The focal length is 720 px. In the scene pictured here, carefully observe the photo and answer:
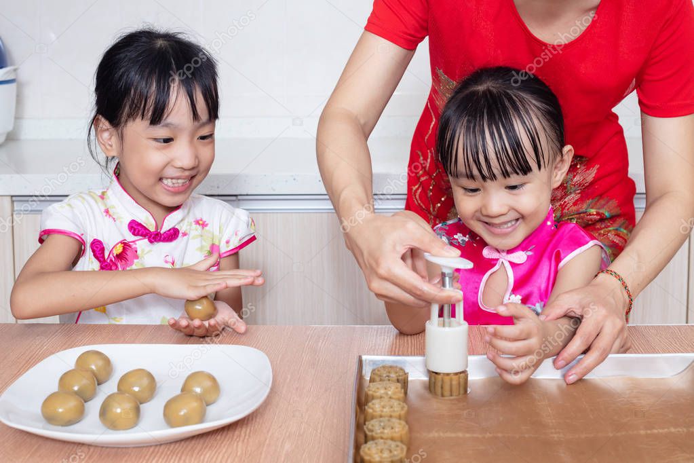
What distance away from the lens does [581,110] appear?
1.27 metres

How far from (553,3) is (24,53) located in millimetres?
1805

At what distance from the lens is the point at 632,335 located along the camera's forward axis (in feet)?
3.51

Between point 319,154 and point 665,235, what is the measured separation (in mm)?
544

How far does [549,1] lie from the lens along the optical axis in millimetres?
1186

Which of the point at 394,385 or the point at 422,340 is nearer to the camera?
the point at 394,385

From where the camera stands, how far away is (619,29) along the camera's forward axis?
1.17 m

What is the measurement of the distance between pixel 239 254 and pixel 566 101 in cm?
101

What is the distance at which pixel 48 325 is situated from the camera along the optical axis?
1104 mm

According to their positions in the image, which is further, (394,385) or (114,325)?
(114,325)

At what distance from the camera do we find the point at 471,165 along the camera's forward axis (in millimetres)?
1174

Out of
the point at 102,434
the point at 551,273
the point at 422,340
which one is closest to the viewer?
the point at 102,434

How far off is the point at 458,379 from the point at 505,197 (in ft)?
1.41

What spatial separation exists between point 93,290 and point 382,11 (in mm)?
680

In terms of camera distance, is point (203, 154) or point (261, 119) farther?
point (261, 119)

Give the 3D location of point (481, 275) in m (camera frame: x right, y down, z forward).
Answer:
(0.25, 0.08, 1.35)

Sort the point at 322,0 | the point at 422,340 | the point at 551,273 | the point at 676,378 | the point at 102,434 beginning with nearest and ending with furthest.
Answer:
1. the point at 102,434
2. the point at 676,378
3. the point at 422,340
4. the point at 551,273
5. the point at 322,0

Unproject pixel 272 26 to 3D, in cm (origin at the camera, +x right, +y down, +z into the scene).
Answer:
(-24, -65, 229)

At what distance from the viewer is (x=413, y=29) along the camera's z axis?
1.25m

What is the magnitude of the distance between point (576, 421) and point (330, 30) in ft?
5.76

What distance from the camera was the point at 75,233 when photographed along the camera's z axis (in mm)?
1375

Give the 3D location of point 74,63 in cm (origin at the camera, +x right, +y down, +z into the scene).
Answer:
(-88, -54, 233)

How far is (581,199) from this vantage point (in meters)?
1.37
